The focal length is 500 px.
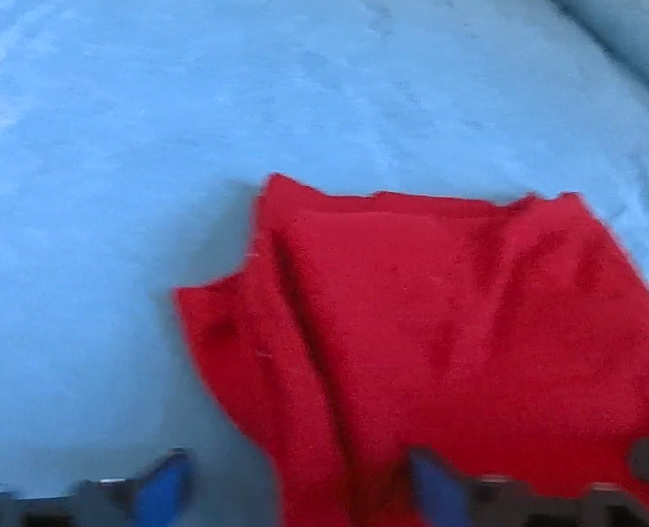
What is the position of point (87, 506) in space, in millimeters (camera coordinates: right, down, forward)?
(-46, 45, 78)

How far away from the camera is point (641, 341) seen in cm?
18.7

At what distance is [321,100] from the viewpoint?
0.295 metres

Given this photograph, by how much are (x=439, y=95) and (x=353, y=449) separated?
0.292 meters

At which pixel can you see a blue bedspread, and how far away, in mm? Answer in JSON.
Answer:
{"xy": [39, 151], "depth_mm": 210}

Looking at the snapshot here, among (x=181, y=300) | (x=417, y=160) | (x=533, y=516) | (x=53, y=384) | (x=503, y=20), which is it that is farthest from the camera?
(x=503, y=20)

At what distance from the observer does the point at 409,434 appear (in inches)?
5.81

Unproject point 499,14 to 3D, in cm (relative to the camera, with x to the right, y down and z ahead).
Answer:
(25.1, -36.9, 61.3)

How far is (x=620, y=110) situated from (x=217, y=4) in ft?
1.508

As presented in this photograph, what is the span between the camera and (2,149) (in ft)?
0.676

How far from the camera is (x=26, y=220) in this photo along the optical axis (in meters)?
0.181

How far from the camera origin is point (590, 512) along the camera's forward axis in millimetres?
75

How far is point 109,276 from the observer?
0.571 feet

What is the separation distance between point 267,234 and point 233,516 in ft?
0.337

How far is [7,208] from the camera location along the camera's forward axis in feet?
0.599

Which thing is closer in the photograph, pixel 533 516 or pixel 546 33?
pixel 533 516

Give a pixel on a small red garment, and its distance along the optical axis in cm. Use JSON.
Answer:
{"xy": [437, 337], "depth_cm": 17.4}

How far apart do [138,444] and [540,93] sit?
463 mm

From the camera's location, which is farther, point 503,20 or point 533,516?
point 503,20
